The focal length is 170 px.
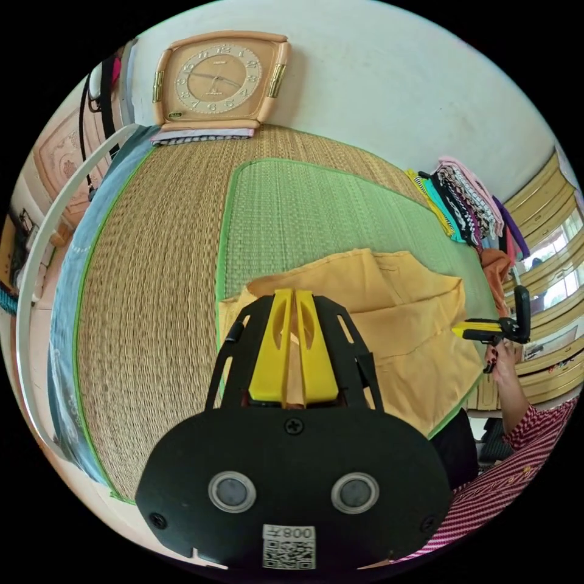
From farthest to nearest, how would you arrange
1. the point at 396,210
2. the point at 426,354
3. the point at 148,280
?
the point at 396,210 → the point at 426,354 → the point at 148,280

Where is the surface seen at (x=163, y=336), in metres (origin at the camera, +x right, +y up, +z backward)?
(-0.236, -0.070, -0.246)

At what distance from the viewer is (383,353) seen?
1.074ft

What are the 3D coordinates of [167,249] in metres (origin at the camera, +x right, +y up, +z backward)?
(-0.270, 0.099, -0.293)

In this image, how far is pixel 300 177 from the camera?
18.64 inches

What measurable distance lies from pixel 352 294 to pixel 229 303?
9.56 inches

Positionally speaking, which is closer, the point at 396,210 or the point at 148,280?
the point at 148,280

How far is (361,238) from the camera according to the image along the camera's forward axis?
0.462m

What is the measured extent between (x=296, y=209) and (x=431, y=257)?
60.0 cm

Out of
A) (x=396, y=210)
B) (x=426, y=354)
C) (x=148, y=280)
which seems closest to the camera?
(x=148, y=280)

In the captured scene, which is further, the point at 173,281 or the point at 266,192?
the point at 266,192

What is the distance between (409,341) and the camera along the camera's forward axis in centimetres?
35.7

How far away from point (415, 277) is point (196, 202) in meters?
0.653

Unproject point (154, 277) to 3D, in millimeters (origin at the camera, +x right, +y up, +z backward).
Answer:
(-278, 37, -269)

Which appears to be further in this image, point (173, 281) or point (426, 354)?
point (426, 354)

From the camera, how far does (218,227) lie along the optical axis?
1.119 feet

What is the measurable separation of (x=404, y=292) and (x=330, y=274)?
10.25 inches

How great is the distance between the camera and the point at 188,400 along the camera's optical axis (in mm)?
224

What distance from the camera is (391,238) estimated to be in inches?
20.18

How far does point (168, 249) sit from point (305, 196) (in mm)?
388

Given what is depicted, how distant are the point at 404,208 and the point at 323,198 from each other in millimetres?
457

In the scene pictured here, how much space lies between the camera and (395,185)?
2.274 feet

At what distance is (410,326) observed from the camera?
0.364 metres
